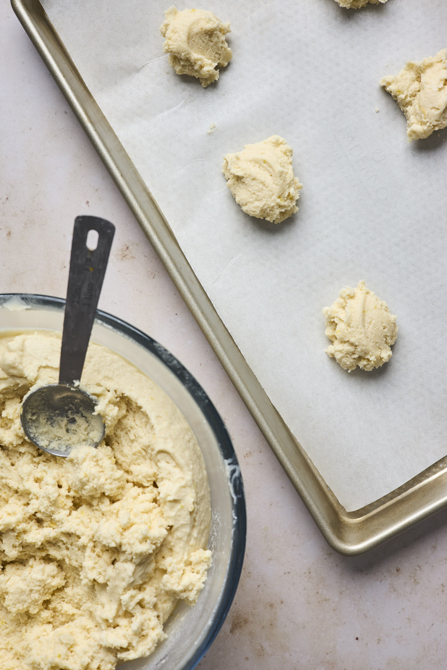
Question: Where along the depth axis is the point at x=290, y=40, counting from the camera?
Answer: The point at x=290, y=40 sits about 41.6cm away.

Question: Where along the depth axis is the point at x=314, y=300, counting from the camera?
Answer: The point at x=314, y=300 sits about 41.8cm away.

Question: Where along the depth axis is the metal measuring spoon, counting from the camera?
Answer: The metal measuring spoon sits about 33.8cm away.

Question: Where along the depth axis is the scooped cookie dough @ x=360, y=329, counting from the camera?
Answer: The scooped cookie dough @ x=360, y=329 sits about 40.4cm away.

Question: Where along the depth axis is the point at x=347, y=468, counting from the camera?
Answer: The point at x=347, y=468 sits about 41.0cm away.

